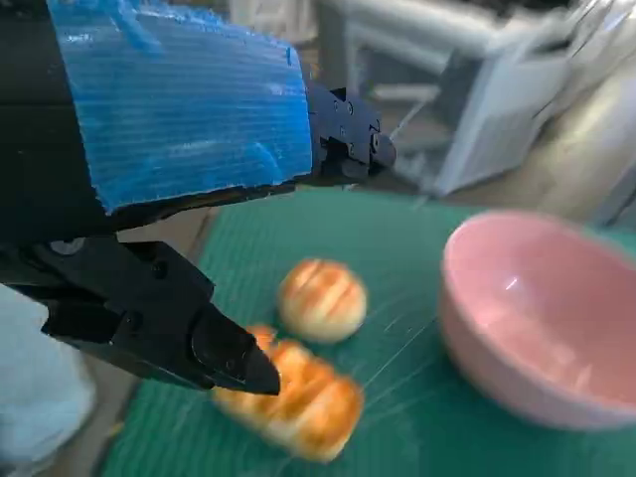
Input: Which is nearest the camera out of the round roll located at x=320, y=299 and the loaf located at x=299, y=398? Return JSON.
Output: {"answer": "loaf"}
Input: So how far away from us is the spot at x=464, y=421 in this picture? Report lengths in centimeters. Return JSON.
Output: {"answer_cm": 31.0}
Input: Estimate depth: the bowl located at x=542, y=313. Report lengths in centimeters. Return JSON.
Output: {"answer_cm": 38.8}
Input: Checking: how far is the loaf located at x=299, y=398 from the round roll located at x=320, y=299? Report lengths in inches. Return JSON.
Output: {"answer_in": 3.5}
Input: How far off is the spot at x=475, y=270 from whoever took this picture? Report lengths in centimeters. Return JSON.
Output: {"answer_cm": 38.2}
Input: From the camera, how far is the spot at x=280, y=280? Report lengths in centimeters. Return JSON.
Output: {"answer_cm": 39.4}
